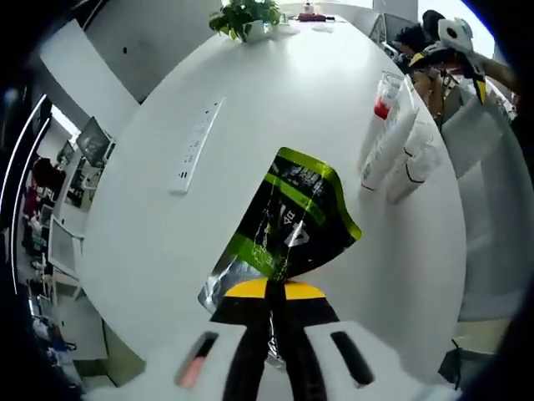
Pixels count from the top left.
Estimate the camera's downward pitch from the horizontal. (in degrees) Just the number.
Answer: 65
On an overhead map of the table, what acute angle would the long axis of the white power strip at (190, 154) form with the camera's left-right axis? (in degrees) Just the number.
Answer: 80
